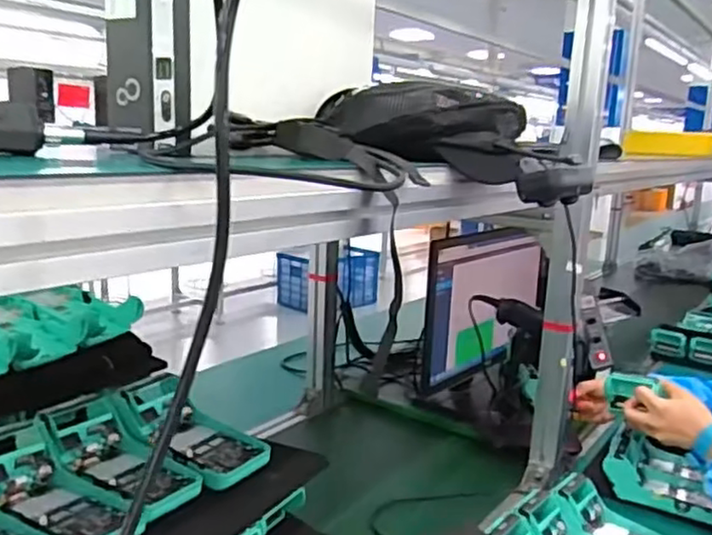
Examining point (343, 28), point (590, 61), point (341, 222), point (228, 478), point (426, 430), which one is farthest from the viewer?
point (426, 430)

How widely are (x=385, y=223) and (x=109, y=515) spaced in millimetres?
347

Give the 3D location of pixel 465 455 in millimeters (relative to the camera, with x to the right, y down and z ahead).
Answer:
(185, 317, 1130)

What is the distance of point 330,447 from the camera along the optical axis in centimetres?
124.7

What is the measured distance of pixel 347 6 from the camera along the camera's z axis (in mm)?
814

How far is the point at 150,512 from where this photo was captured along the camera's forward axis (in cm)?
57.8

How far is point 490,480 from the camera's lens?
1059 millimetres

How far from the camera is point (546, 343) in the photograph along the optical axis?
1.002 m

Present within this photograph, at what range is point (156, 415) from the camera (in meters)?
0.722

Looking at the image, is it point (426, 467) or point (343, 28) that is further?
point (426, 467)

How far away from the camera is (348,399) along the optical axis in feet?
4.610

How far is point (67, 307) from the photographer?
932 mm

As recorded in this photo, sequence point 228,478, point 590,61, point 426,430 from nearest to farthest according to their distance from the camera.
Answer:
point 228,478
point 590,61
point 426,430

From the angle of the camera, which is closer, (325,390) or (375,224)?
(375,224)

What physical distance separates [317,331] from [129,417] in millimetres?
580

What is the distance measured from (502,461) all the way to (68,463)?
2.322ft

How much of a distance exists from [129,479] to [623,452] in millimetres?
730

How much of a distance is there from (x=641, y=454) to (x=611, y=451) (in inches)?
3.18

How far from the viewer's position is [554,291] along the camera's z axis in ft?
3.239

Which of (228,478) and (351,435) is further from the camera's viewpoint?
(351,435)

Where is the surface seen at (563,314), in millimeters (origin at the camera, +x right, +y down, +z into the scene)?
(300, 69, 973)

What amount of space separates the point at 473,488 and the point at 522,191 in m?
0.559

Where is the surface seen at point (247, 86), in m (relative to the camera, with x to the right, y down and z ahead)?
(-0.115, -0.192, 0.716)
